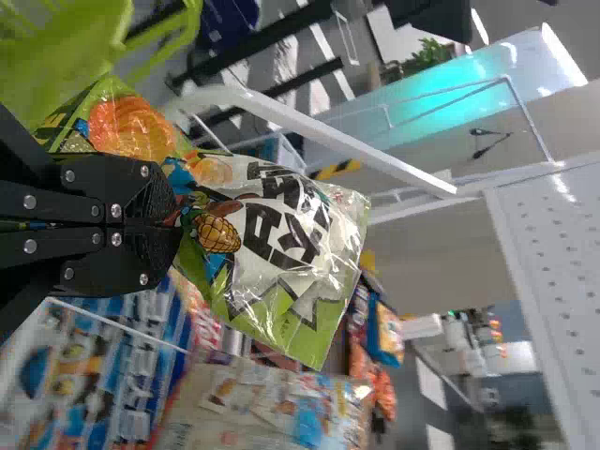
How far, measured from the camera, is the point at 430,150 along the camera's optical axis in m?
1.85

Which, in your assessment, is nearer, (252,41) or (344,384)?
(344,384)

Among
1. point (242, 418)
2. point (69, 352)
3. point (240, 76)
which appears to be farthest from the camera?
point (240, 76)

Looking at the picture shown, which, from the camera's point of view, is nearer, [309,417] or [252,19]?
[309,417]

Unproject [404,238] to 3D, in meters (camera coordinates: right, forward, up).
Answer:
(0.459, 1.692, -0.072)

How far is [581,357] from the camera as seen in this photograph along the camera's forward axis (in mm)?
306

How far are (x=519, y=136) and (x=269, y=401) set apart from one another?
1705mm

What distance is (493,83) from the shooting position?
1.69 metres

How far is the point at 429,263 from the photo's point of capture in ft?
5.53

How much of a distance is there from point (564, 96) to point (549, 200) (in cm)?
158.5

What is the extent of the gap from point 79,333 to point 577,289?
526 millimetres

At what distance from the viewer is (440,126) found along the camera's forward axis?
1.84 meters

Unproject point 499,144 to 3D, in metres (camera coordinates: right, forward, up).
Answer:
(0.881, 1.658, 0.354)

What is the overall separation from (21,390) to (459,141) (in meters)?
1.84

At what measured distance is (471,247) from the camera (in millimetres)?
1578

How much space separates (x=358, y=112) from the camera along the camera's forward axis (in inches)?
85.07

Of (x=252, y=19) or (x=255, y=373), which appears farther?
(x=252, y=19)

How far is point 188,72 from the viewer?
2016mm

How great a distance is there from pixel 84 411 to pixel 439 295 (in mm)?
1805

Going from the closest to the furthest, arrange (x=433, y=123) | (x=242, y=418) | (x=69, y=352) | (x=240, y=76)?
(x=242, y=418) → (x=69, y=352) → (x=433, y=123) → (x=240, y=76)

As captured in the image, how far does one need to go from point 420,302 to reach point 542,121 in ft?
3.41

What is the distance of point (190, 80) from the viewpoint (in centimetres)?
210.1

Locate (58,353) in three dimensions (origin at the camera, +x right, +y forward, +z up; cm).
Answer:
(-27.8, 41.5, -14.9)
